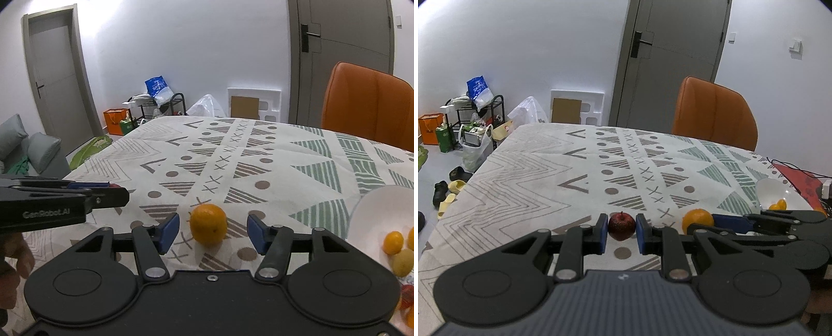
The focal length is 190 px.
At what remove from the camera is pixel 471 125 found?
1.197m

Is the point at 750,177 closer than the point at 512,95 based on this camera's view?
Yes

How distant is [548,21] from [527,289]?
1.727 meters

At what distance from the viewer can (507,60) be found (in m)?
1.227

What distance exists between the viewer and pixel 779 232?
140 millimetres

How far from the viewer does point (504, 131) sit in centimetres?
134.2

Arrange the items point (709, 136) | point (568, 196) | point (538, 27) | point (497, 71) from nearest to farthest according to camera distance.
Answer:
point (568, 196) → point (709, 136) → point (538, 27) → point (497, 71)

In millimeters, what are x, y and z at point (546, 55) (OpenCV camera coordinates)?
(-622, -959, 1273)

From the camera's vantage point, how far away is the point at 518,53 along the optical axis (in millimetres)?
1209

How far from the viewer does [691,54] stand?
1369 millimetres

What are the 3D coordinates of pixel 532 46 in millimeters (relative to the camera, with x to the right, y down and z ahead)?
(-741, -1039, 1204)

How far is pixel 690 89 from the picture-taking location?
645mm

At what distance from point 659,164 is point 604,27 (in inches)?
56.75

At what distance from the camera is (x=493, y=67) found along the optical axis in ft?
4.022

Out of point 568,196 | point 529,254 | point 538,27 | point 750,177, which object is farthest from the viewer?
point 538,27

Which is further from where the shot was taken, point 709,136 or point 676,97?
point 676,97

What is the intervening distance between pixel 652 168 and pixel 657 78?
142.9cm

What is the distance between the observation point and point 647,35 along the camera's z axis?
4.132ft

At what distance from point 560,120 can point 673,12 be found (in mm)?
1366

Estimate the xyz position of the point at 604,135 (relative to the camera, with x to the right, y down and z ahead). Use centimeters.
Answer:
(-4.0, -8.0, 41.1)

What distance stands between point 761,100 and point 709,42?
76.3 cm

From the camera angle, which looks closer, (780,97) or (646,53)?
(780,97)

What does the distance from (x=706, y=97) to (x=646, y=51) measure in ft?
3.157
